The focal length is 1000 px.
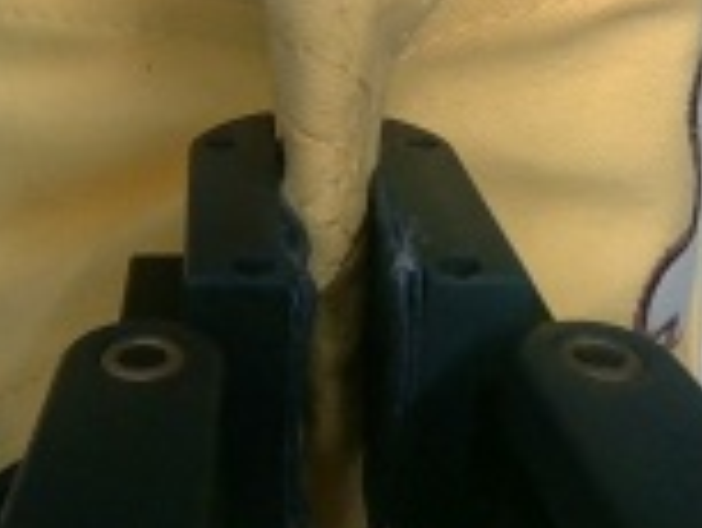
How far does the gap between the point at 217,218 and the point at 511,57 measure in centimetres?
6.6

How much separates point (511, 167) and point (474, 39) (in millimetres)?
18

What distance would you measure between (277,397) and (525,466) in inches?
0.79

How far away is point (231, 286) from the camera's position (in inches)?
3.11

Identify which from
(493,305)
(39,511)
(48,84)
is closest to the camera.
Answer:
(39,511)

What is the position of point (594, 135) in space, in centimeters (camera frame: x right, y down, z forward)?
(3.2, -1.8, 14.0)

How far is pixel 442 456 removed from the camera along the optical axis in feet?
0.282

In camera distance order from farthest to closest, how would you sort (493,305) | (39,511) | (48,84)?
(48,84) → (493,305) → (39,511)

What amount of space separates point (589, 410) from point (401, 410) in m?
0.018

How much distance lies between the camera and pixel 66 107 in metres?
0.128

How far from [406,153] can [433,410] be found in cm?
3.0

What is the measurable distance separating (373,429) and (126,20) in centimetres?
6.5

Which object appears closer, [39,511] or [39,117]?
[39,511]

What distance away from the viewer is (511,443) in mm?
77

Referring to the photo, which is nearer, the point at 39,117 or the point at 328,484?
the point at 328,484

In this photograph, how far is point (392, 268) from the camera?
84 mm

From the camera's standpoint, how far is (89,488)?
0.060 m

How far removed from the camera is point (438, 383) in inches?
3.29

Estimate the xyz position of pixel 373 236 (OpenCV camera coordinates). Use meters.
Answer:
(0.002, -0.003, 0.093)

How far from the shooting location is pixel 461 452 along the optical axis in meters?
0.086

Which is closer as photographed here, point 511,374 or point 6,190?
point 511,374

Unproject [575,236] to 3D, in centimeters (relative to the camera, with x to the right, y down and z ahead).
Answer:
(3.0, -0.4, 14.1)

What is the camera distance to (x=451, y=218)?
91 mm
